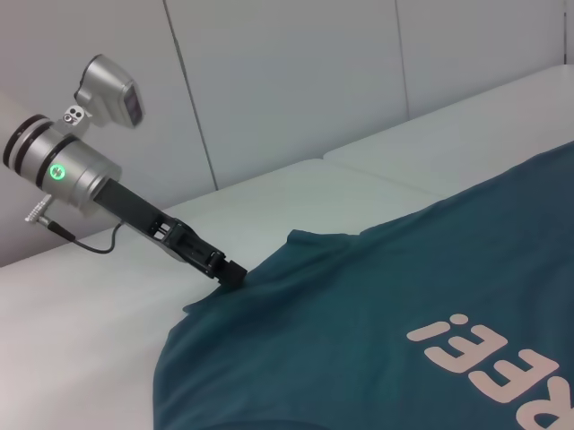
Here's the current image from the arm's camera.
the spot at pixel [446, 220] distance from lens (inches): 23.6
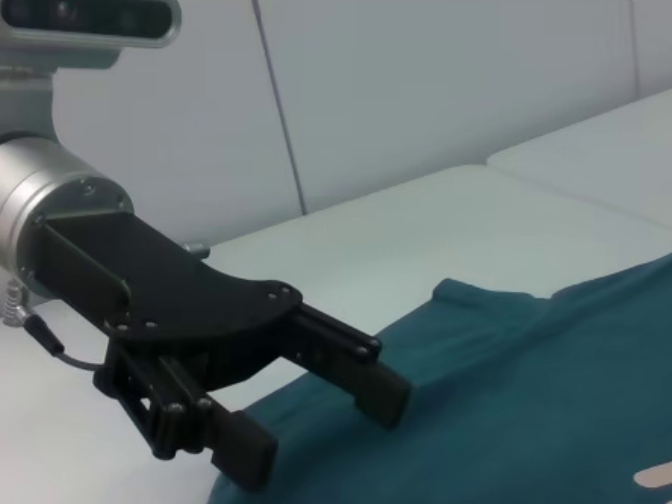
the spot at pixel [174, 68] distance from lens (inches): 32.8
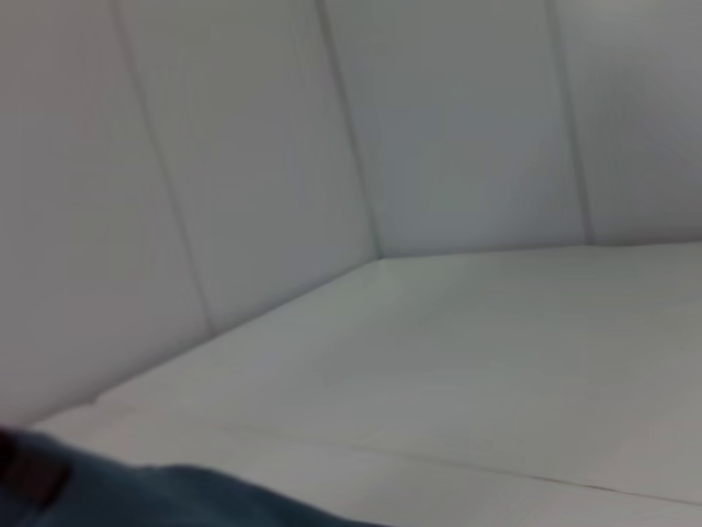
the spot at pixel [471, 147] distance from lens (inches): 41.6
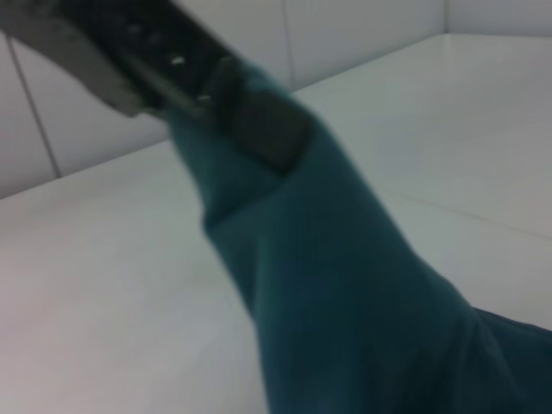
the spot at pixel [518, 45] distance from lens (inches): 35.5
